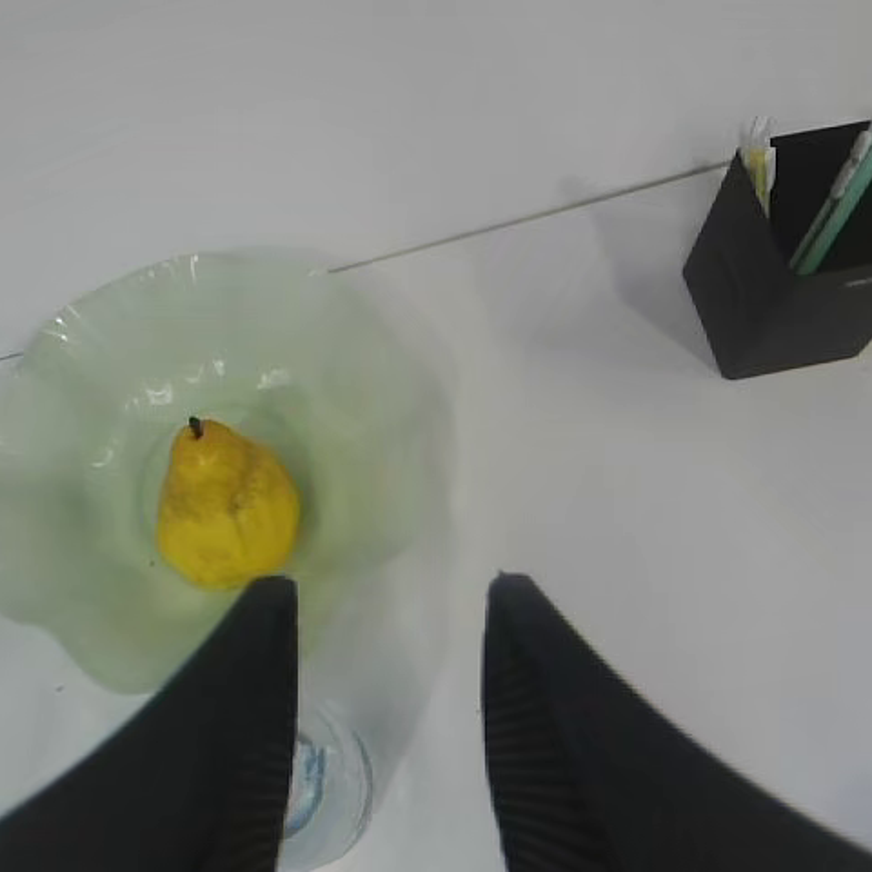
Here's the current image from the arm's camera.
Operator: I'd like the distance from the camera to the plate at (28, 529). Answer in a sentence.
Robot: The plate at (28, 529) has a depth from the camera of 423 millimeters.
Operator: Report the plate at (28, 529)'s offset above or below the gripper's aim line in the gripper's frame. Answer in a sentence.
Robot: For the arm to point straight at the plate at (28, 529), its up/down shift in the gripper's own frame is 133 millimeters down.
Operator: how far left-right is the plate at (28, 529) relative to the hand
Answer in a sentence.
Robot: With respect to the gripper tips, the lateral displacement of the plate at (28, 529) is 167 millimeters to the left.
